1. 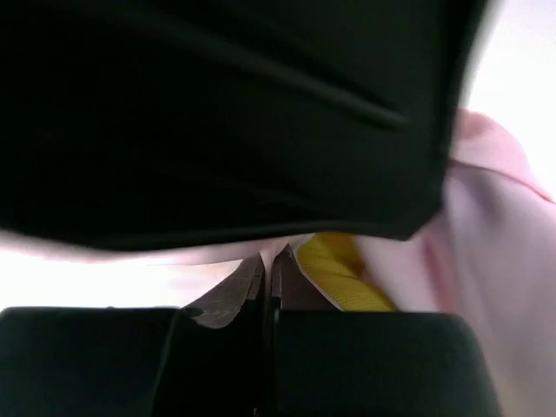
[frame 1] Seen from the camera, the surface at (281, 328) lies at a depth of 1.2 in.
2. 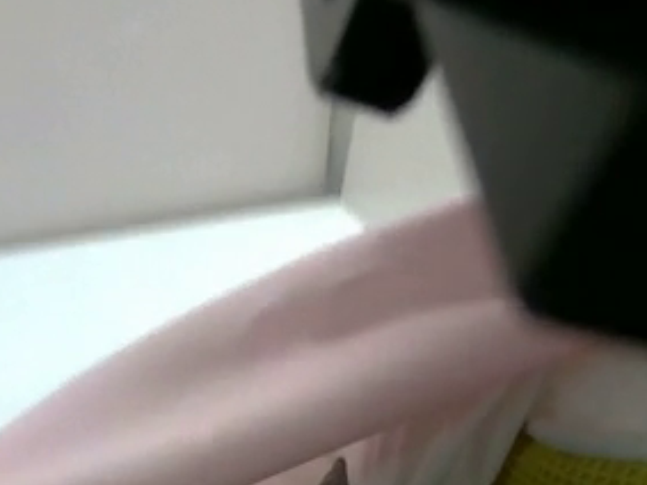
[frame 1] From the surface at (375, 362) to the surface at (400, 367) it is 0.1 in.
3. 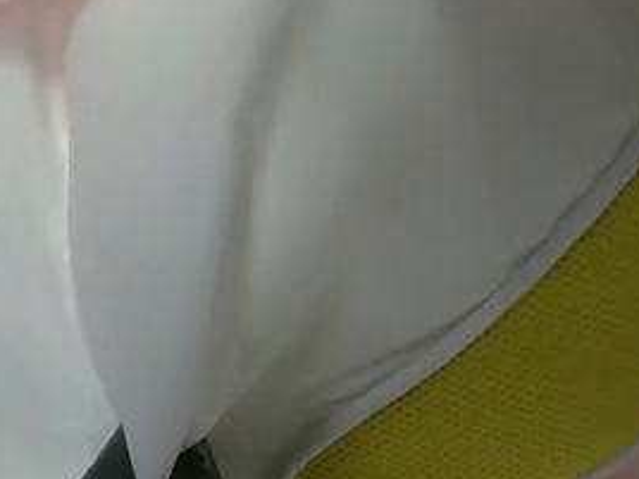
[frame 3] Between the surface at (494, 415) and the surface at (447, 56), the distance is 2.3 in.
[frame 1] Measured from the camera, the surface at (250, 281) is 3.9 in away.
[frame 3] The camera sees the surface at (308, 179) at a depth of 5.8 in.
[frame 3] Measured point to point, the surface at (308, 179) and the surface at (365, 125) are 0.5 in apart.
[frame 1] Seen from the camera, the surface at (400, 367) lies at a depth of 1.2 in.
